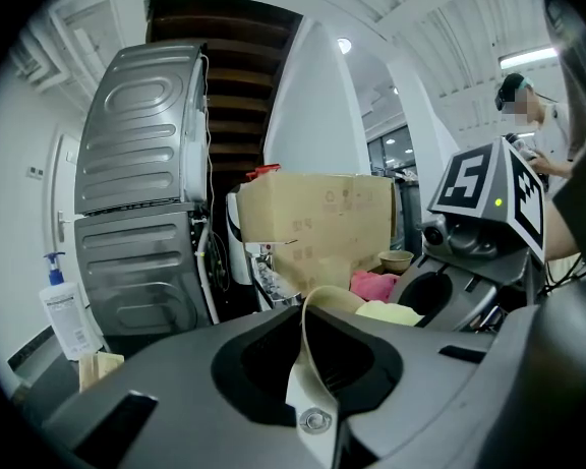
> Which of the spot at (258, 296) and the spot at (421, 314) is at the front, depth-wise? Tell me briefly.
The spot at (421, 314), by the look of it.
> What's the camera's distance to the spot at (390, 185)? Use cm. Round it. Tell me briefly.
Maybe 53 cm.
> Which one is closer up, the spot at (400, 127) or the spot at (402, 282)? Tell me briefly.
The spot at (402, 282).
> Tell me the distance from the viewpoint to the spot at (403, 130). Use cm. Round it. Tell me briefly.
Close to 293 cm.
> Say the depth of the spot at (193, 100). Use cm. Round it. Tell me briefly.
The depth is 46 cm.
